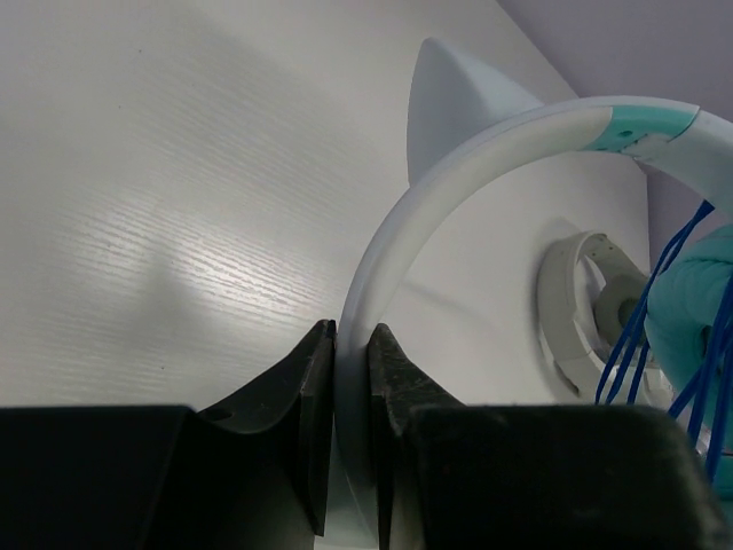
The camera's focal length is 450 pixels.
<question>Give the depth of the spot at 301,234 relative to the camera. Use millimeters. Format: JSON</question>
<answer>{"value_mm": 295}</answer>
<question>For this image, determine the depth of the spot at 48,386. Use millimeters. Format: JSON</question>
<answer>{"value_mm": 196}</answer>
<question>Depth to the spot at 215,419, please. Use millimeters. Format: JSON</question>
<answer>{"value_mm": 70}</answer>
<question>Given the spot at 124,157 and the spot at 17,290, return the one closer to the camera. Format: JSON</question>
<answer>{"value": "spot at 17,290"}</answer>
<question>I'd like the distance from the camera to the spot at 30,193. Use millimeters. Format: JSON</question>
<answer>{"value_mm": 201}</answer>
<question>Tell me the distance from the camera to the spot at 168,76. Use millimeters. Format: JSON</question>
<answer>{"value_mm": 250}</answer>
